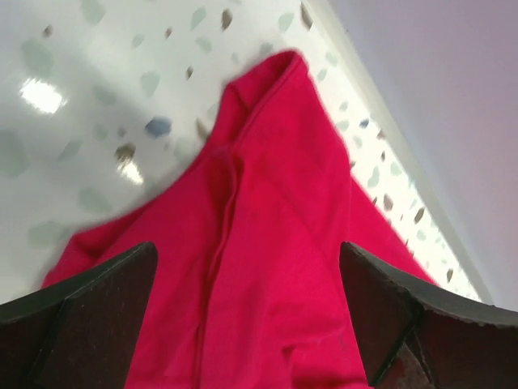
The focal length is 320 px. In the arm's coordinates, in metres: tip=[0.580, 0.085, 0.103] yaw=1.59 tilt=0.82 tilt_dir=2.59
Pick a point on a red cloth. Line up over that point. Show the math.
Red cloth: at (247, 311)
Where the gripper would land: (192, 215)
Error right in the picture ≈ 0.041 m
Error up in the picture ≈ -0.083 m
Picture right, in the arm's axes = (cos(yaw), sin(yaw)) = (cos(1.59), sin(1.59)) = (-0.019, 1.000)
Picture up, in the arm's axes = (-sin(yaw), cos(yaw)) = (-1.000, -0.019)
Move = error right × picture right + error up × picture up = 0.041 × (-0.019, 1.000) + (-0.083) × (-1.000, -0.019) = (0.082, 0.043) m
New position = tip + move = (0.580, 0.085) + (0.082, 0.043) = (0.662, 0.128) m
Length of the move = √(0.082² + 0.043²) = 0.093 m
Already lined up (within 0.02 m)? 0.093 ≥ 0.02, so no
